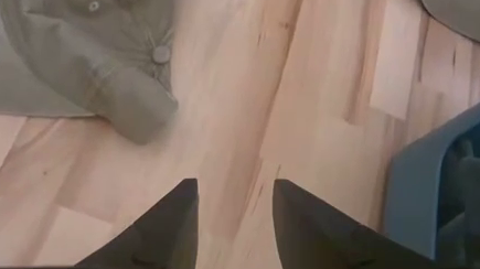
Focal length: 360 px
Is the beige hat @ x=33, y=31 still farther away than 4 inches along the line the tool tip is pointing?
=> yes
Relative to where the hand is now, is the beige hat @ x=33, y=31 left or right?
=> left
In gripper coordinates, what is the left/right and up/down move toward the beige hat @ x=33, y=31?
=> left: 5.3 inches and up: 1.4 inches
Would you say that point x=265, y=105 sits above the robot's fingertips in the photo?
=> yes
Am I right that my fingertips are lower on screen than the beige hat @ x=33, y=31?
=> yes
